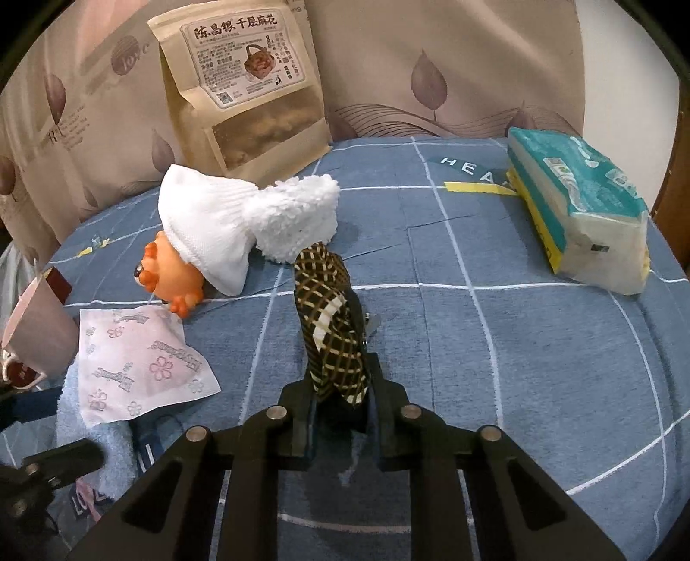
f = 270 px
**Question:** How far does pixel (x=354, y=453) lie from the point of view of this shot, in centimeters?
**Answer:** 9.9 cm

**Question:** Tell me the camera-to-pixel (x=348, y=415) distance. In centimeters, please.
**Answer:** 9.2 cm

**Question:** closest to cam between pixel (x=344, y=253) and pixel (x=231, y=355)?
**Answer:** Pixel (x=231, y=355)

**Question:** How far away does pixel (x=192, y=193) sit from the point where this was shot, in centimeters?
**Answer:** 14.4 cm

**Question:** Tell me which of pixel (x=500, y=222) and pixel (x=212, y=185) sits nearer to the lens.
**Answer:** Pixel (x=212, y=185)

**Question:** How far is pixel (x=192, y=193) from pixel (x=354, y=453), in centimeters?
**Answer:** 17.5 cm

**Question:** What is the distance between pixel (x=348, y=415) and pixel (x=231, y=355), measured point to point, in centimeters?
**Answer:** 8.2 cm

